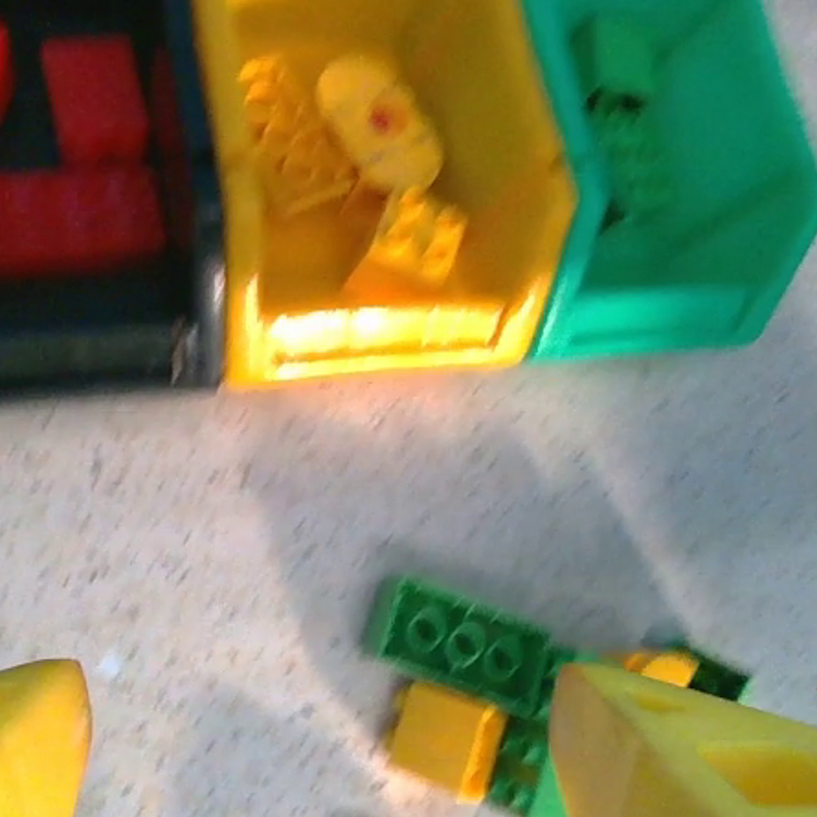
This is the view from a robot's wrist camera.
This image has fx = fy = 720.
**If a laser pointer held at the yellow lego at 445,738 put its dot on the red brick at 90,72, in which direction across the image was it shining, left or right?
(a) left (b) right**
(a)

**On a slide of this picture viewed from its reverse side, which way from the yellow lego at 445,738 is the red brick at 90,72, left or right?
(a) left (b) right**
(b)

**Using screen coordinates where y increases downward, is the dy needed to move a cursor from the red brick at 90,72 to the yellow lego at 445,738 positive or negative?
(a) negative (b) positive**
(b)

